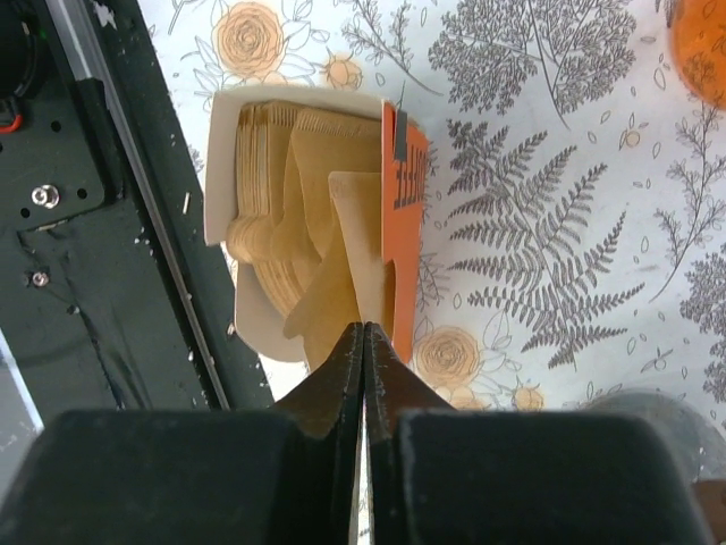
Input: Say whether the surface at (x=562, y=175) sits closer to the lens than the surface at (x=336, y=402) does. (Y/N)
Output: N
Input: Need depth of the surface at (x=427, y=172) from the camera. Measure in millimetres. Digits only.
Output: 250
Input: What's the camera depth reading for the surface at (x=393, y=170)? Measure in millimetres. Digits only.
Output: 151
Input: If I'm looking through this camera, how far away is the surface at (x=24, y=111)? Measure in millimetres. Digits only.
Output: 257
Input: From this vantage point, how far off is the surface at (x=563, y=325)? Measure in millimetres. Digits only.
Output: 262
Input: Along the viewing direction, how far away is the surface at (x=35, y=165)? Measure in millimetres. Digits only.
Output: 263
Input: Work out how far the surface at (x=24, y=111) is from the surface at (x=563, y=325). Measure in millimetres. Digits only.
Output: 340
